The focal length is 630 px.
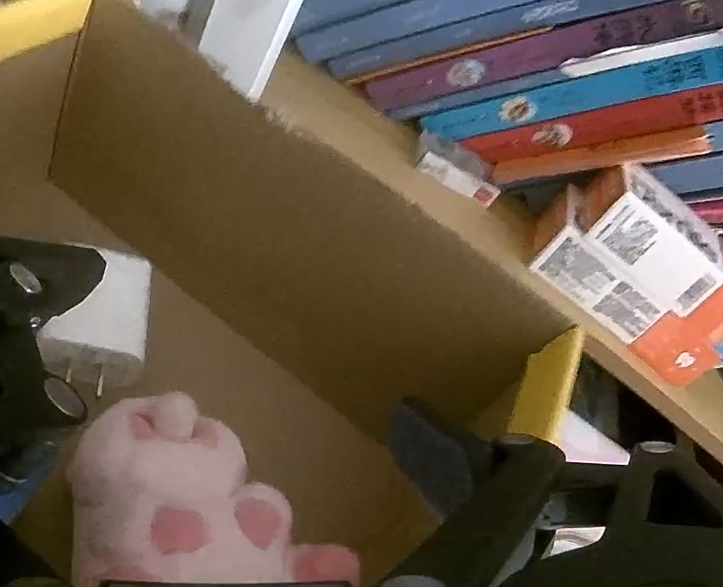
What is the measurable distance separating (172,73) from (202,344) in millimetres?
121

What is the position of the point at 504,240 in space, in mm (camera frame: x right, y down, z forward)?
(87, -31, 382)

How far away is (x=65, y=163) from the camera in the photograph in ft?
0.922

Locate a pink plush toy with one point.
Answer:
[184, 498]

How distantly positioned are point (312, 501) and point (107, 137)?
183 millimetres

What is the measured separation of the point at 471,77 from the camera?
0.373 meters

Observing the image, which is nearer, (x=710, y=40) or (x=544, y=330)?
(x=544, y=330)

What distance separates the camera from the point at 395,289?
0.244 meters

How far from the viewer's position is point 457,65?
37.2cm

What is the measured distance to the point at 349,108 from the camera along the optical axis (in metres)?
0.392

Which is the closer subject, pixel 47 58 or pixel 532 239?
pixel 47 58

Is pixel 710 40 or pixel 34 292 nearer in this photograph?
pixel 34 292

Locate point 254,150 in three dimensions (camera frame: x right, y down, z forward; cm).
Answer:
(-4.0, -5.4, 23.6)

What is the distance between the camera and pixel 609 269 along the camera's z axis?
1.178 feet

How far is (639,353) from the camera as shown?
15.21 inches

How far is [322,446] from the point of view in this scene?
0.927 feet

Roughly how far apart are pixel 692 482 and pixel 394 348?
178 mm

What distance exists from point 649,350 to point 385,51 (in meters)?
0.252
